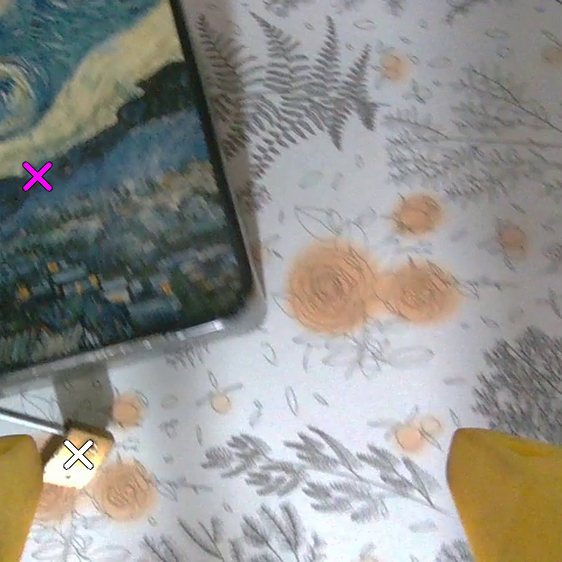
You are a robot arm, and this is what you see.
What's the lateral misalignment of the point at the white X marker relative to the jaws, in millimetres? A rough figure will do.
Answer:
left by 75
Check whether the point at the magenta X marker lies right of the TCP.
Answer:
no
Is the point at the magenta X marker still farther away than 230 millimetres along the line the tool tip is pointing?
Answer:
no
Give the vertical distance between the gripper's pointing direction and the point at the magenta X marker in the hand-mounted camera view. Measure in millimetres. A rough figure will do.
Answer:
up by 37
